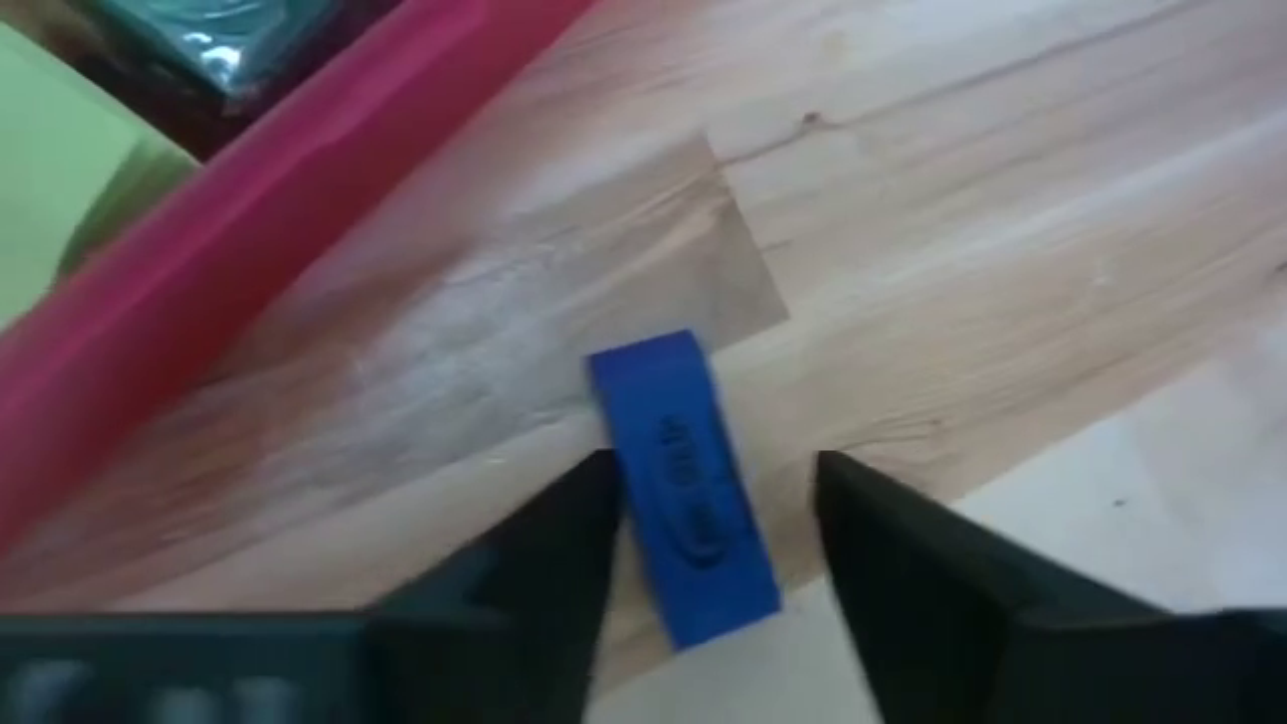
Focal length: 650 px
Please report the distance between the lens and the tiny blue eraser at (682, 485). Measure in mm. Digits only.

91

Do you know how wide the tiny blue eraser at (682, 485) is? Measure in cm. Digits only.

1.6

